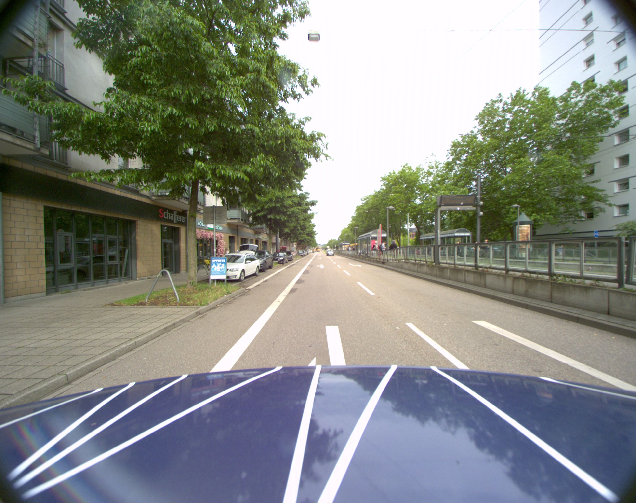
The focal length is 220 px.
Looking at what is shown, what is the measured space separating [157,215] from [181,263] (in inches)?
141

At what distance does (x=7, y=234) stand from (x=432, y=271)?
48.8 ft

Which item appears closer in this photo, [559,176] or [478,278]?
[478,278]

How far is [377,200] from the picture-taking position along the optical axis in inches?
1946

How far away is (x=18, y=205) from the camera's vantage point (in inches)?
262

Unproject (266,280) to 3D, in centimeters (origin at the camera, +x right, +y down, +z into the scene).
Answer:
(-311, 156, 1313)

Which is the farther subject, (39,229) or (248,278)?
(248,278)

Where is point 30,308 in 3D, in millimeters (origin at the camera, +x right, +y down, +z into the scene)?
(-8144, 1546, 6301)

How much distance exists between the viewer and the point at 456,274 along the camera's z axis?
8550 mm

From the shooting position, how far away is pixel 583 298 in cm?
445

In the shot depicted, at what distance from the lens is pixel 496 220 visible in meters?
38.7

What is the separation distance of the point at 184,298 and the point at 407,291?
792 cm

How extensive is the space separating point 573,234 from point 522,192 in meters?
9.41

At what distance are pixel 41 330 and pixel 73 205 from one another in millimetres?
5581

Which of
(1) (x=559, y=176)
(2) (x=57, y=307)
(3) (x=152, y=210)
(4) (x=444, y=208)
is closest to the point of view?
(2) (x=57, y=307)

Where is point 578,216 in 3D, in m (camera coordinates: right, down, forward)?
(34.46, -5.03, 29.64)

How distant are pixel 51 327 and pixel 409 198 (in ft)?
151

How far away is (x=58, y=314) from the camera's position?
227 inches

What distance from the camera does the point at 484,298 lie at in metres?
6.56

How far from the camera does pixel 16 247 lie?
661 cm

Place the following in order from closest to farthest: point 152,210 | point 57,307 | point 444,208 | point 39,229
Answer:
point 57,307, point 39,229, point 444,208, point 152,210

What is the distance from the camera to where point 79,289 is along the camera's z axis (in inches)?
343

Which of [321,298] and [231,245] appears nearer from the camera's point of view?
[321,298]
